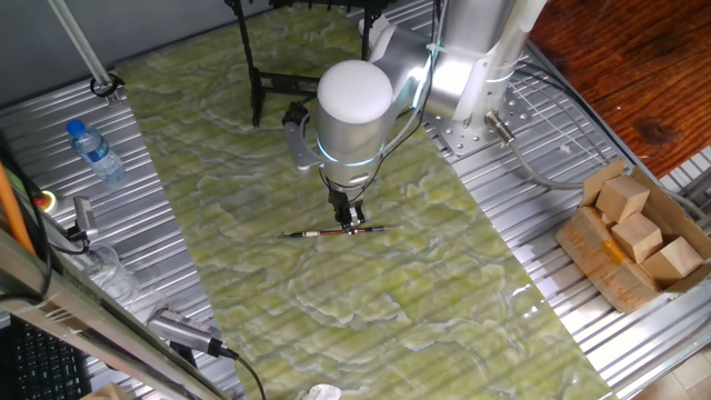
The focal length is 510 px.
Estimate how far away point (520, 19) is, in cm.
92.7
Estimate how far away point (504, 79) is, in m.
1.087
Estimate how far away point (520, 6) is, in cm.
89.6
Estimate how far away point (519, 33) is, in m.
0.967
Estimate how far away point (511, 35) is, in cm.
96.8
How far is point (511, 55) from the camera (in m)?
1.019
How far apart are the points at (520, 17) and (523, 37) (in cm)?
7.3
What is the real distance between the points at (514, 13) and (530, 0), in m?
0.042
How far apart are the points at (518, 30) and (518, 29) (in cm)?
0.3
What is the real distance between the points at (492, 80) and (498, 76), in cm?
1.5
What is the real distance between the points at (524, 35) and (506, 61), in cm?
6.6
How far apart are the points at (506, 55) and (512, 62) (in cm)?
4.1
